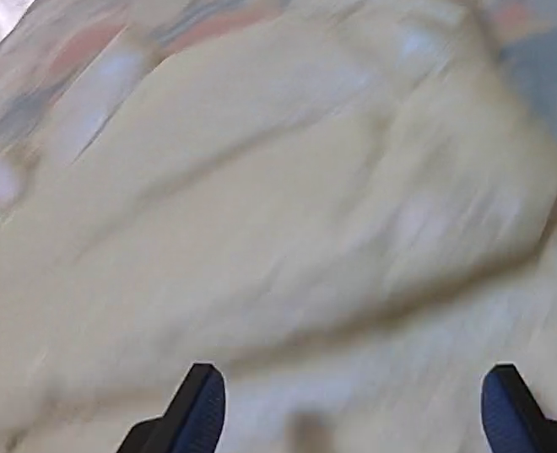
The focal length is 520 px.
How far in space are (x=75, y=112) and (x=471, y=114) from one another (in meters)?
0.296

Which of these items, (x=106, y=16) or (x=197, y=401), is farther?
(x=106, y=16)

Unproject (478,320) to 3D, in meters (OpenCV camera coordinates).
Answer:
(0.056, 0.027, 0.136)

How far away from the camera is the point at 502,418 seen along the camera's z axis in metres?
0.092

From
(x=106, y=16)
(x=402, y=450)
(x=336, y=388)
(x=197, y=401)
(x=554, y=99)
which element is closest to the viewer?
(x=197, y=401)

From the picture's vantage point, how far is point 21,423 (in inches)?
8.52

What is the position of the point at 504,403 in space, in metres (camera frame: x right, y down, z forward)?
(0.044, 0.035, 0.091)

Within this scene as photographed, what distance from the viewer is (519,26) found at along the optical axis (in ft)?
0.721

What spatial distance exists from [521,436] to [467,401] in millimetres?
44

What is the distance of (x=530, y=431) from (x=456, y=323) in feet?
0.198

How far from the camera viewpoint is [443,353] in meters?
0.135

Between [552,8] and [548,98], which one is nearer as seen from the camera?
[548,98]

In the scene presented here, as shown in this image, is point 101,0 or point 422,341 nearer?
point 422,341

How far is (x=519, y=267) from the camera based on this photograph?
0.138 m

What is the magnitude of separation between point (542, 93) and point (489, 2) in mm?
84

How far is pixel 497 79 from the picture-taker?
17.3 cm

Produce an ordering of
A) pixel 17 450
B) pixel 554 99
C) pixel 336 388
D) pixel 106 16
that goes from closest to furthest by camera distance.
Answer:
1. pixel 336 388
2. pixel 554 99
3. pixel 17 450
4. pixel 106 16

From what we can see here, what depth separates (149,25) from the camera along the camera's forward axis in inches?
19.57

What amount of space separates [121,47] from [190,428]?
348 mm

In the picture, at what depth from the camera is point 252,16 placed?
0.379 meters

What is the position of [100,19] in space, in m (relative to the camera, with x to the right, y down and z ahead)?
(-0.242, -0.270, 0.620)

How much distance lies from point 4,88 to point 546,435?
0.837 m

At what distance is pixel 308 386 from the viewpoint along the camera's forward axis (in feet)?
0.492
